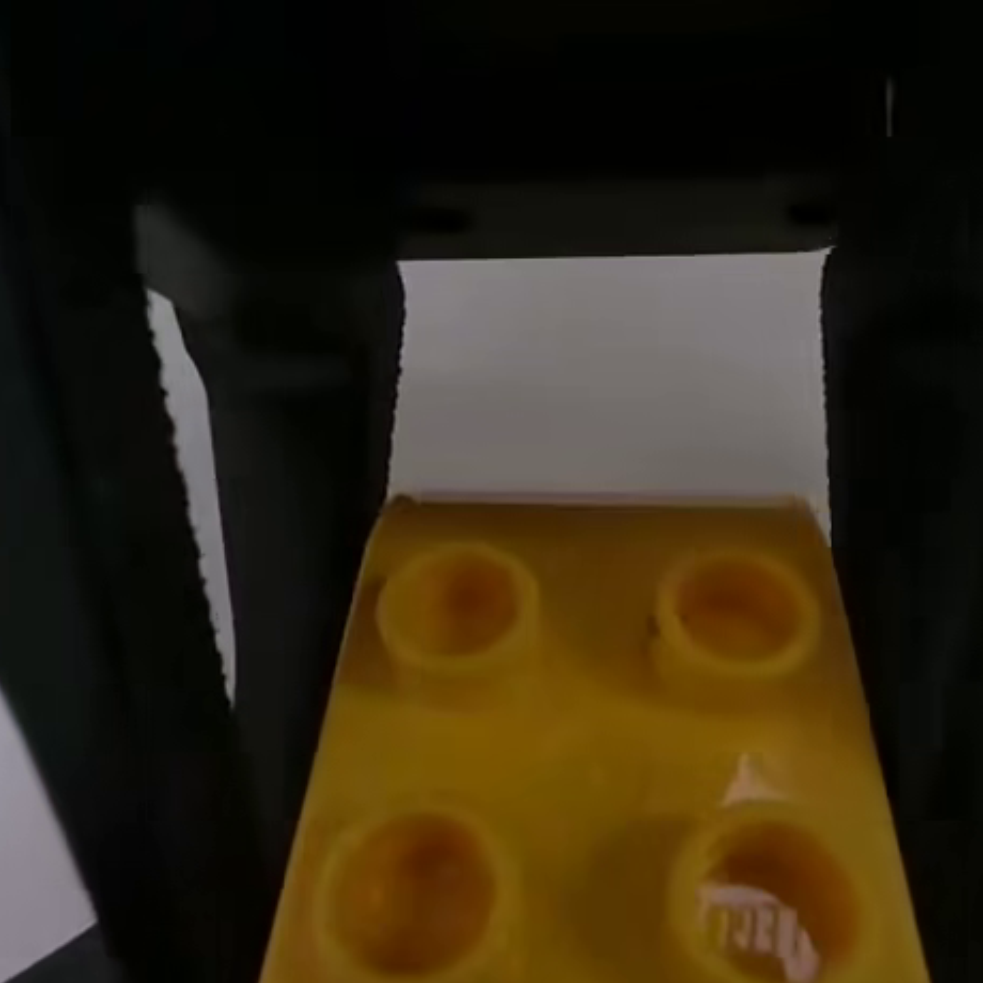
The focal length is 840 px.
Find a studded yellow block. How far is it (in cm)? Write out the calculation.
Pixel: (597, 796)
Edge pixels: (317, 763), (877, 763)
Size in pixels = 877 - 317 = 560 px
Real size ~ 3.9 cm
Depth = focal length * real size / size in pixels = 840 * 3.9 / 560 = 5.8 cm
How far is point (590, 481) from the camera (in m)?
0.139
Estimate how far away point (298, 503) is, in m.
0.080
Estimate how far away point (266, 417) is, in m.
0.080
